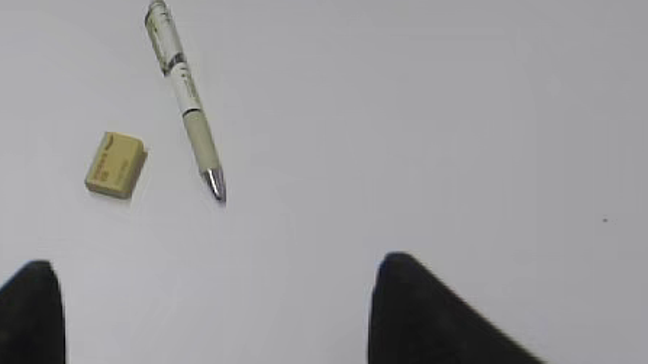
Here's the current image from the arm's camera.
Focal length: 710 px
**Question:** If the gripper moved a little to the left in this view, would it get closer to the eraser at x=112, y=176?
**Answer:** Yes

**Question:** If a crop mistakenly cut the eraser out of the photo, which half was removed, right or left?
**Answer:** Left

